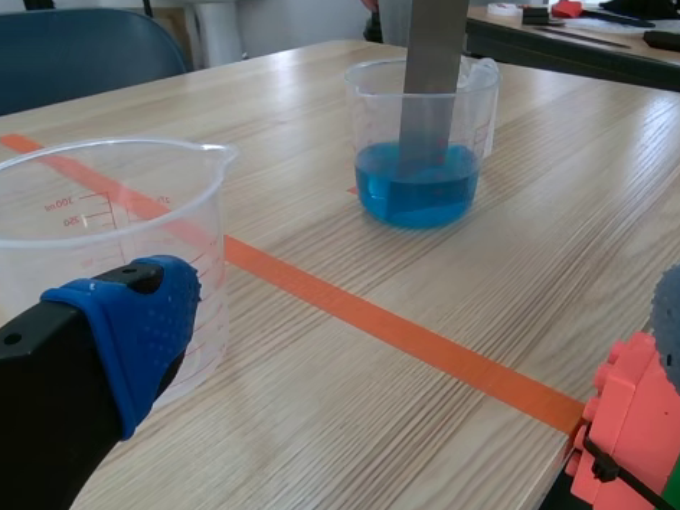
| pixel column 568, row 463 or pixel column 13, row 126 nearer camera | pixel column 568, row 463 |
| pixel column 103, row 303 depth estimate (cm) | 9 |
| pixel column 418, row 225 distance from viewpoint (cm) | 35 |
| range to pixel column 542, row 352 (cm) | 25 |
| 3D distance between pixel column 568, row 463 and pixel column 13, row 126 (cm) | 56 |
| distance camera to pixel column 500, row 183 (cm) | 42 |
| 3D dist pixel column 103, row 303 to pixel column 540, row 49 (cm) | 90 |
